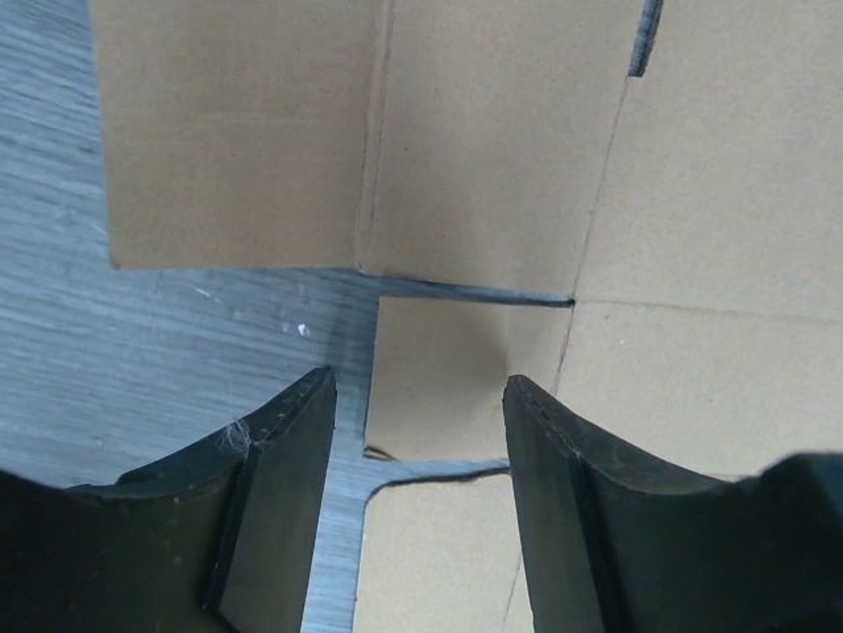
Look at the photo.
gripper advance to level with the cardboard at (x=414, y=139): 0.036 m
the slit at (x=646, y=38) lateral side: right
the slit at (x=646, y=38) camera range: 0.127 m
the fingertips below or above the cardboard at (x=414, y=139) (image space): below
